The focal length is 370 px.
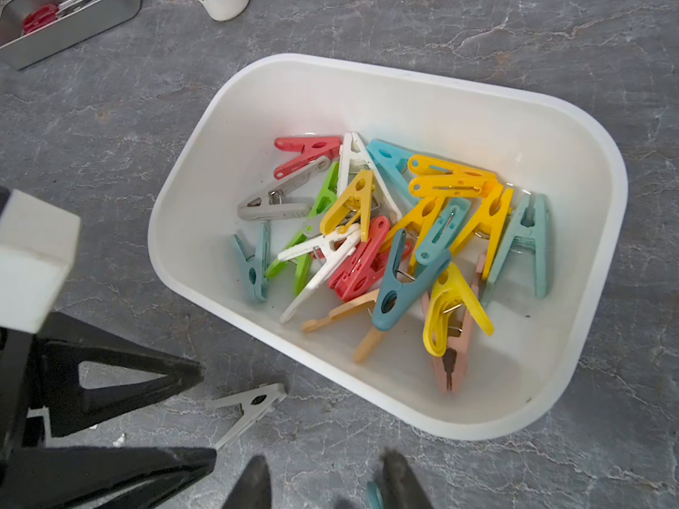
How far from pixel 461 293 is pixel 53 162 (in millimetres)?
435

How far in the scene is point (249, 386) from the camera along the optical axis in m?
0.253

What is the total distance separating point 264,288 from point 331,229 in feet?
0.213

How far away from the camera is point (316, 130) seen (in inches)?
11.65

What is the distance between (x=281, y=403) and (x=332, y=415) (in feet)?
0.117

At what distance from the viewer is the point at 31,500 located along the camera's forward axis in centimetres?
11.4

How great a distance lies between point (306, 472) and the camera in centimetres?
22.5

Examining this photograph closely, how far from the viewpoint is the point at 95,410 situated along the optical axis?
0.612 ft

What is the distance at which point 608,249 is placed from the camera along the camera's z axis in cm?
16.5

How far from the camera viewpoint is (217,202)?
277 mm

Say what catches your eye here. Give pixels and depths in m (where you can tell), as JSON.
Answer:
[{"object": "box", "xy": [411, 71]}, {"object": "grey pin", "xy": [247, 406], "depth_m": 0.247}]

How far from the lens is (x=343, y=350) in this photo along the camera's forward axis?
23.7 centimetres

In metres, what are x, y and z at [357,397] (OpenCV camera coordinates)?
(0.011, 0.084, 0.233)

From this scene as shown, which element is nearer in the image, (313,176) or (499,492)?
(499,492)

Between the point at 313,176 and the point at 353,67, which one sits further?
the point at 313,176

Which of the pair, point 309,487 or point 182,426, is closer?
point 309,487

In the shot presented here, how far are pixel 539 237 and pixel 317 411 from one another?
6.47 inches

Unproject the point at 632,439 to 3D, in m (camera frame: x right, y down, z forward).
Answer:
(0.146, 0.087, 0.194)
